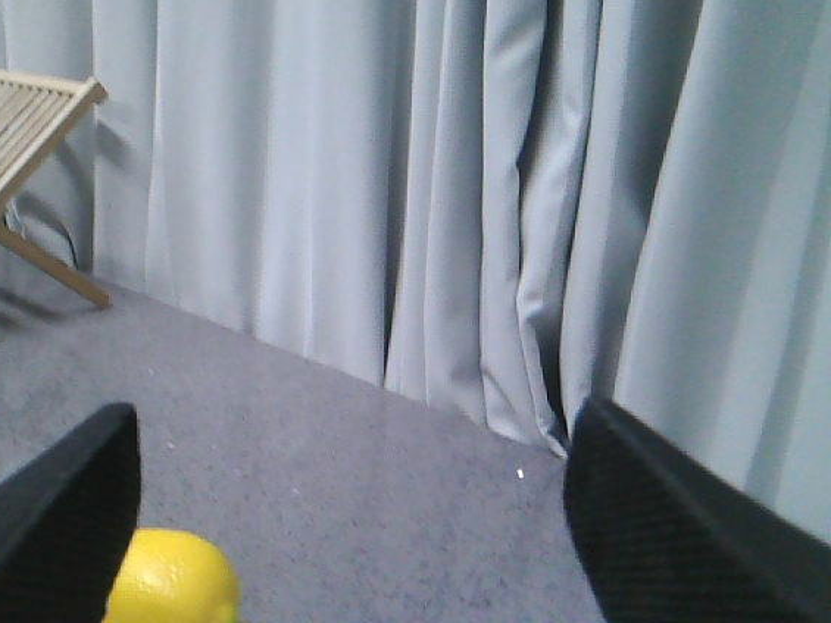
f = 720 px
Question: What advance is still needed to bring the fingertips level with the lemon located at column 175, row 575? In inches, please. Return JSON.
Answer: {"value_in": 7.5}

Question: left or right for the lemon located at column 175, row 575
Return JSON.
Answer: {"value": "left"}

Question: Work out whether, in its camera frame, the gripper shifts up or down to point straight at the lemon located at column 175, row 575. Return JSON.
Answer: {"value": "down"}

